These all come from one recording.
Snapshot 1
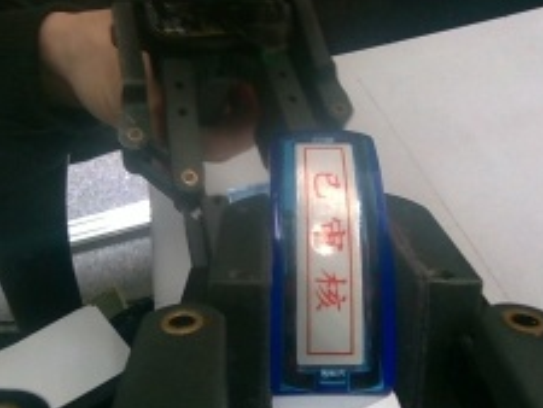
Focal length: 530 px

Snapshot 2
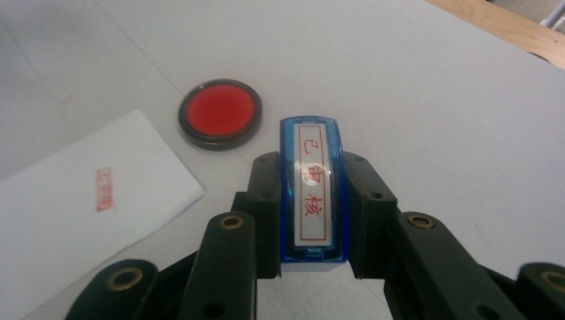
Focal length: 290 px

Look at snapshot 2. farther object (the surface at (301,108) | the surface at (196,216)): surface at (301,108)
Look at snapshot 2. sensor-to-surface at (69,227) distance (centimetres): 20
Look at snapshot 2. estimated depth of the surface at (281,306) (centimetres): 17
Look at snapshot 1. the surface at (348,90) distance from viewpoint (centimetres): 47
